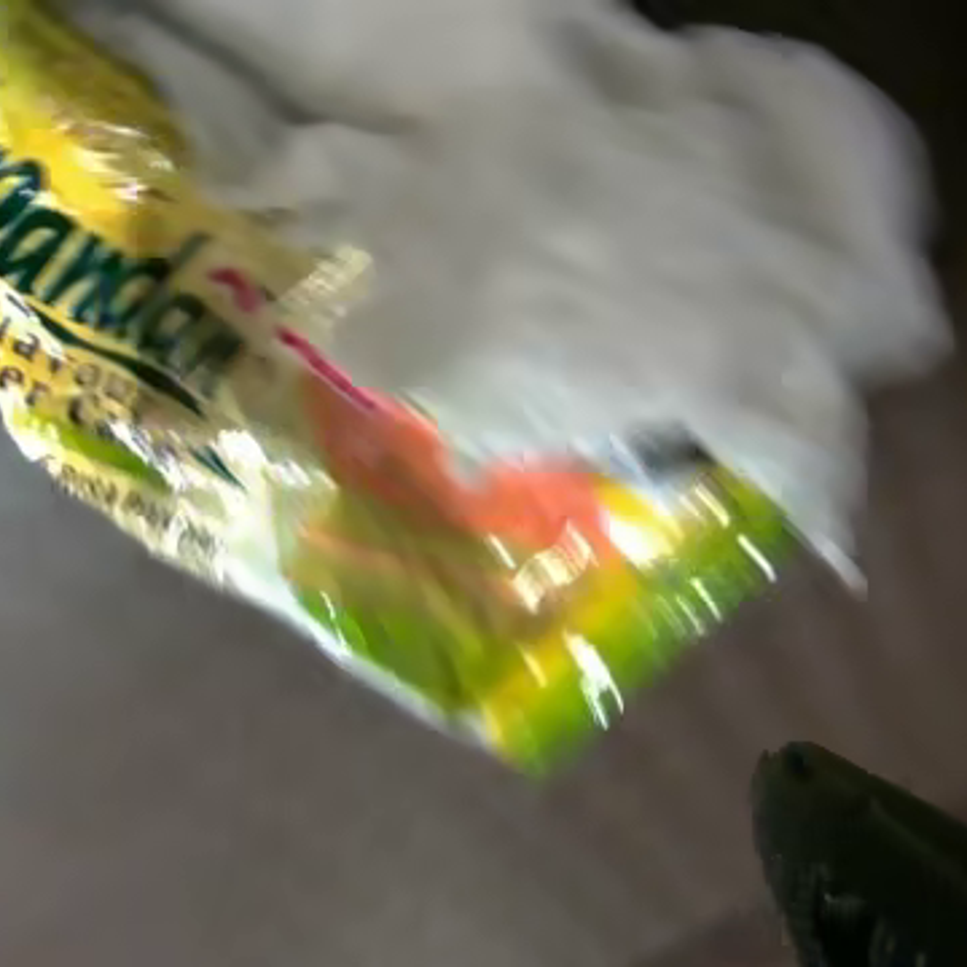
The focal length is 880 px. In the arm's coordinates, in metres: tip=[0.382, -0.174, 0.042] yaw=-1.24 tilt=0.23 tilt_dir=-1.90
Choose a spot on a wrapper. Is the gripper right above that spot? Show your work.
Wrapper: at (296, 404)
Where the gripper would land: (312, 615)
Gap right in the image ≈ 0.000 m
Gap up in the image ≈ 0.027 m
Image right, in the arm's axes = (cos(yaw), sin(yaw)) = (cos(-1.24), sin(-1.24)) = (0.325, -0.946)
Image up, in the arm's axes = (-sin(yaw), cos(yaw)) = (0.946, 0.325)
Move = gap right × image right + gap up × image up = 0.000 × (0.325, -0.946) + 0.027 × (0.946, 0.325) = (0.026, 0.009) m
New position = tip + move = (0.382, -0.174) + (0.026, 0.009) = (0.408, -0.165) m
Length of the move = √(0.026² + 0.009²) = 0.028 m
Lined up (within 0.02 m)? 0.028 ≥ 0.02, so no
